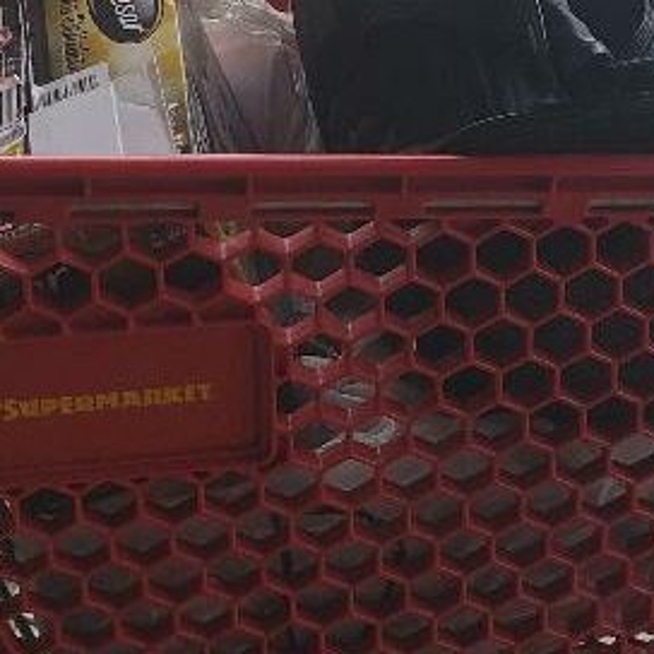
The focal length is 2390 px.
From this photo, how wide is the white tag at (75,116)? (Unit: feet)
0.2 ft
